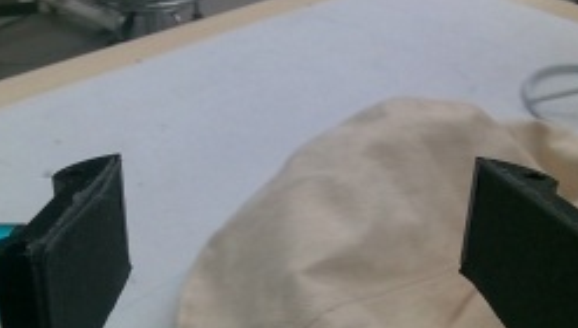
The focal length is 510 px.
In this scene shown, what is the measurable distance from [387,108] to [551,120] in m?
0.204

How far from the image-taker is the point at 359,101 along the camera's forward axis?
39.1 cm

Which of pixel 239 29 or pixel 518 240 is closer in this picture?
pixel 518 240

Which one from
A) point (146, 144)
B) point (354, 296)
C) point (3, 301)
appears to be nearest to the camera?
point (3, 301)

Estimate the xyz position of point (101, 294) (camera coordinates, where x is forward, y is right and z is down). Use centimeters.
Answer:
(8.5, -3.2, 2.2)

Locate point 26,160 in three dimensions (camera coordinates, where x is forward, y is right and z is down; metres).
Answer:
(0.309, -0.167, -0.002)

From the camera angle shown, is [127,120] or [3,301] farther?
[127,120]

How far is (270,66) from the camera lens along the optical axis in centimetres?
42.5

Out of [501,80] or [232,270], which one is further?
[501,80]

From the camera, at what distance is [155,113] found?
0.361 m

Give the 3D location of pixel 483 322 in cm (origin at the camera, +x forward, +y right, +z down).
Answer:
(22.2, 8.2, 6.7)

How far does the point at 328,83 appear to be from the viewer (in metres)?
0.411

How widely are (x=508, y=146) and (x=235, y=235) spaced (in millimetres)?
142

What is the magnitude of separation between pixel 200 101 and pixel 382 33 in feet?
0.680

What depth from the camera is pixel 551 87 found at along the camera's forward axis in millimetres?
429

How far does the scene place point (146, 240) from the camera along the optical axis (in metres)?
0.268

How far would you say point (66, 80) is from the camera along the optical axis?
0.405 metres

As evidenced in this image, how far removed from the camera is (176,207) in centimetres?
28.8

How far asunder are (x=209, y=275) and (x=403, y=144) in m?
0.103

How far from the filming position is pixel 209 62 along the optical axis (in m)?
0.426

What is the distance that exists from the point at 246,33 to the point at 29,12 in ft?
6.586

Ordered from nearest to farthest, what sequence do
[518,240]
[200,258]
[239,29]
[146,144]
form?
[518,240], [200,258], [146,144], [239,29]

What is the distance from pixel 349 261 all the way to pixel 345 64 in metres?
0.273
